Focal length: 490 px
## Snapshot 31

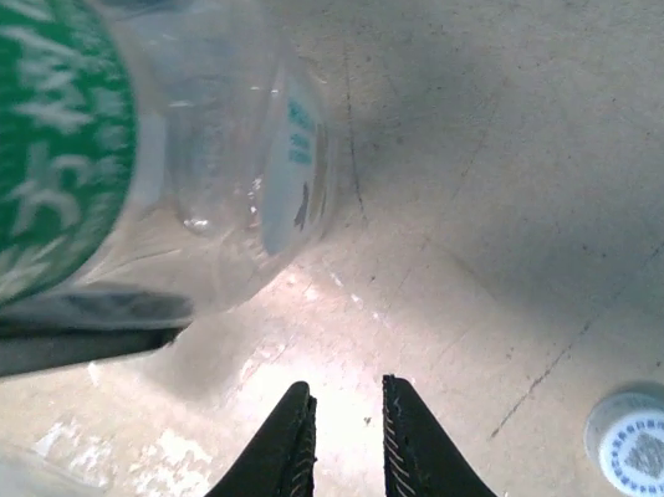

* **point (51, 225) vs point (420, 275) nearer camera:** point (51, 225)
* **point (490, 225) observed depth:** 16.0 cm
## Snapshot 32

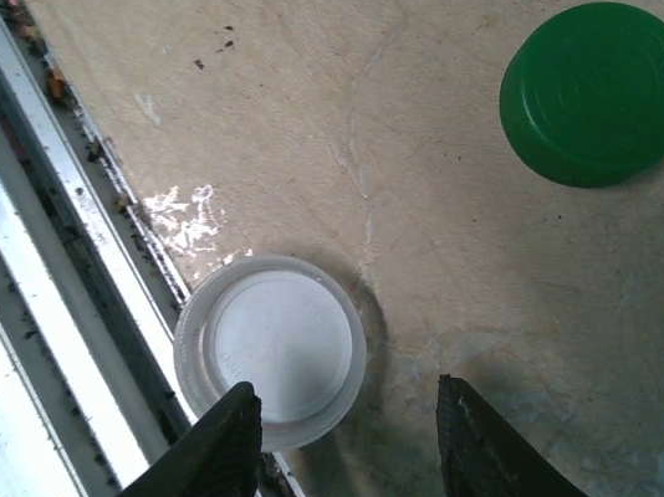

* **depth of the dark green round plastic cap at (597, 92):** 10.5 cm
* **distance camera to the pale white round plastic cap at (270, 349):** 11.5 cm
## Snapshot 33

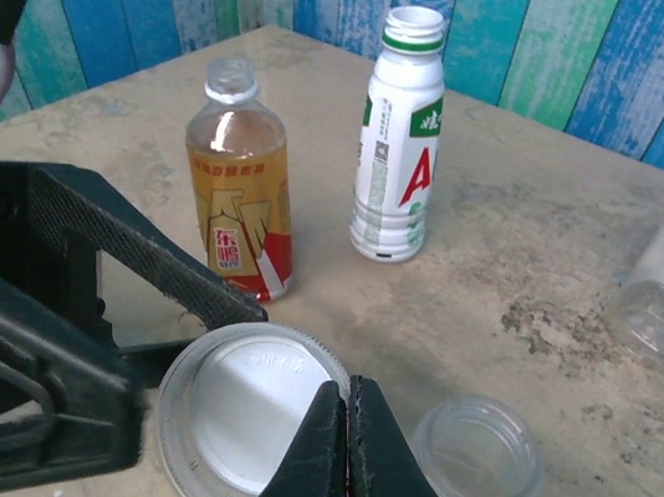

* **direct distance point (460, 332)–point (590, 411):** 10.2 cm
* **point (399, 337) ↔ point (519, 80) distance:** 42.3 cm
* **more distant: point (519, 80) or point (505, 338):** point (519, 80)
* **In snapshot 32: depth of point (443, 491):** 11.1 cm
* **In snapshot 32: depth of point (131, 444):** 11.6 cm
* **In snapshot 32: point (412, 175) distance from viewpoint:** 11.5 cm
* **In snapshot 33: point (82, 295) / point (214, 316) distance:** 4.9 cm
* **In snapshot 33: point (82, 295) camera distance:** 14.1 cm
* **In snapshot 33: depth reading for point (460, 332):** 37.6 cm
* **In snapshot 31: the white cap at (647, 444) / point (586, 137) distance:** 9.8 cm
